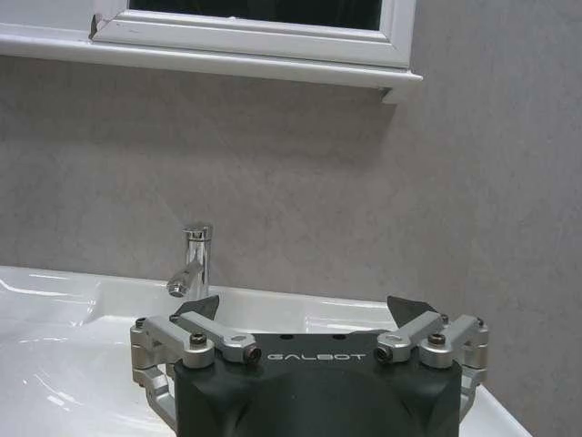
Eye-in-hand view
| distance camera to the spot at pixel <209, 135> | 0.648 meters |
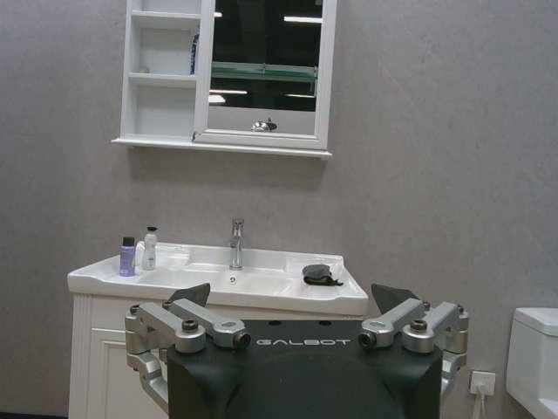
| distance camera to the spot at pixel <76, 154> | 1.353 meters |
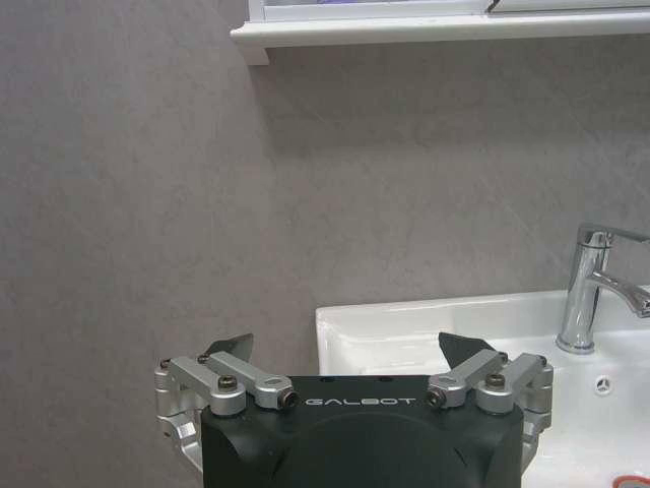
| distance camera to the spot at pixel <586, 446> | 0.549 meters |
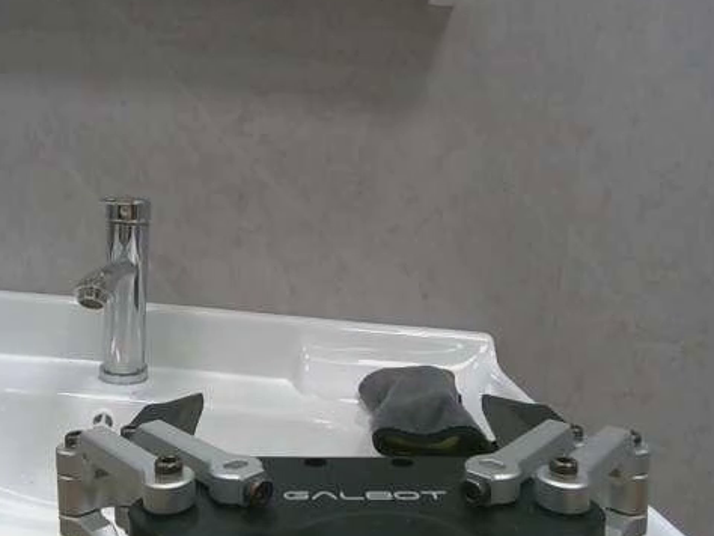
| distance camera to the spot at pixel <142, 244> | 0.573 meters |
